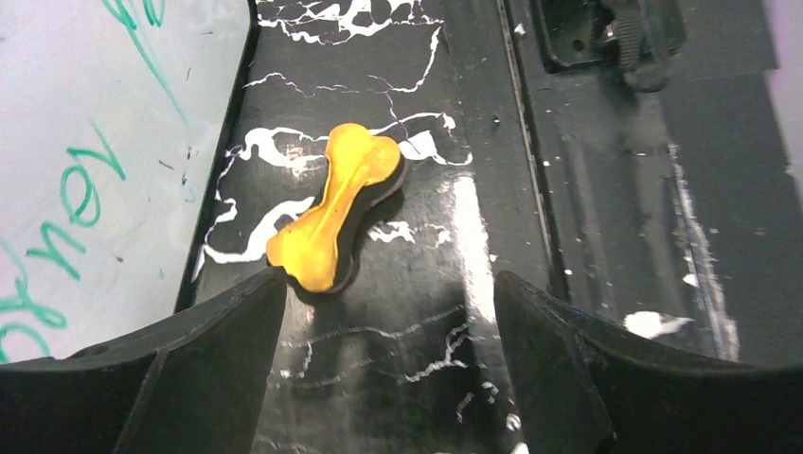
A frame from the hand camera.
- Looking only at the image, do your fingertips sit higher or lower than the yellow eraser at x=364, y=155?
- Lower
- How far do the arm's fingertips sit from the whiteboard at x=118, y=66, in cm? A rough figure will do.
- 12 centimetres
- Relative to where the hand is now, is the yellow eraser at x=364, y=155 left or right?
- Left
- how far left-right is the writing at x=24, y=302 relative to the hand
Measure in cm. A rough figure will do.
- 11 centimetres to the left
